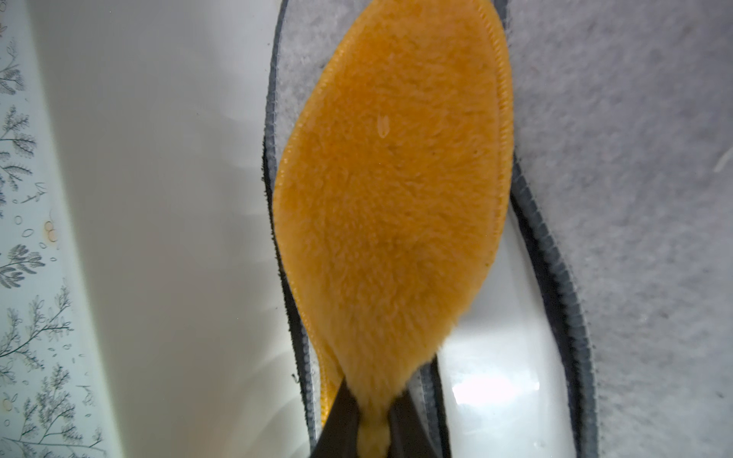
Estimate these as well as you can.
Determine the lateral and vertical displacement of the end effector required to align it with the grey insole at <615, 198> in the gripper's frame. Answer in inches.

right by 3.2 inches, up by 2.3 inches

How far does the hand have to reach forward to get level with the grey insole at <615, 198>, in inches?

0.7 inches

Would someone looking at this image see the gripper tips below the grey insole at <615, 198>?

yes

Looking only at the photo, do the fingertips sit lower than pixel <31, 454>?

no

